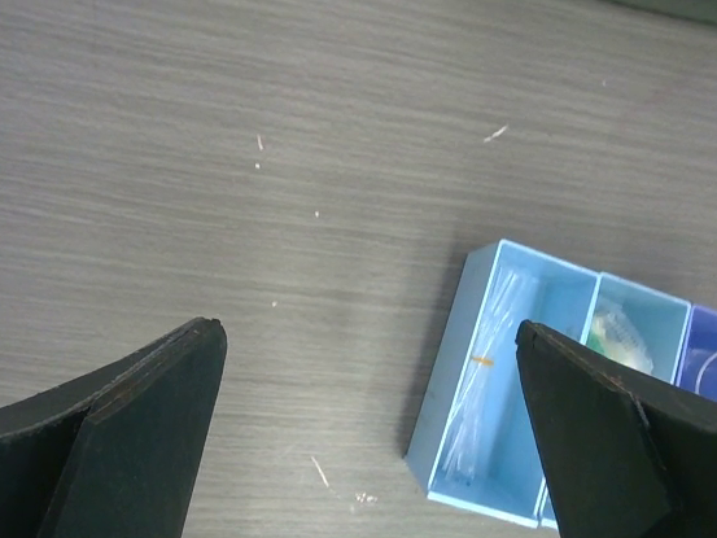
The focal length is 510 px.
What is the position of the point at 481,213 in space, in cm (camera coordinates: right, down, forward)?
(9.7, -4.4, 39.8)

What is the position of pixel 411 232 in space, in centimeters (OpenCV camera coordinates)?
(4.1, -2.8, 38.8)

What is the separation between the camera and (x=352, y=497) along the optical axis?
1.202 ft

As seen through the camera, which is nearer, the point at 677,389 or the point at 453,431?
the point at 677,389

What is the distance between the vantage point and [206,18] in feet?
1.239

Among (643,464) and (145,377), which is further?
(145,377)

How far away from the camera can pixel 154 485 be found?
0.342 ft

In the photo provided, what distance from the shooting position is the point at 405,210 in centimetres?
38.9

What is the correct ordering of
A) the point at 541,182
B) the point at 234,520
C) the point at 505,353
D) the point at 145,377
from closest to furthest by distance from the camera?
the point at 145,377, the point at 234,520, the point at 505,353, the point at 541,182

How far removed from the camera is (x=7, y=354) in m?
0.341

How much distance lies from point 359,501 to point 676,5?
0.477m

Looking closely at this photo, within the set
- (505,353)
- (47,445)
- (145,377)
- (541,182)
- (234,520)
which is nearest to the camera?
(47,445)

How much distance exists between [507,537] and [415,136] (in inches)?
12.44

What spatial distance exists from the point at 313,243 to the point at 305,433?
0.450 feet

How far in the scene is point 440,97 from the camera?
0.401 meters

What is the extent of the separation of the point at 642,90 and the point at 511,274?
0.213m

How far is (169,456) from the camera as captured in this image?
11.1cm

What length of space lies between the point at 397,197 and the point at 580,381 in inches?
11.69

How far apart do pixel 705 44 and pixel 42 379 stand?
0.601 m

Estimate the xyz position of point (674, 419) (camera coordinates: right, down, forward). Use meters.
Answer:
(0.047, 0.022, 0.073)

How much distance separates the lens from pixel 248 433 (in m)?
0.359

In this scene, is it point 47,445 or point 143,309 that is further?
point 143,309

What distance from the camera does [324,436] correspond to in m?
0.367
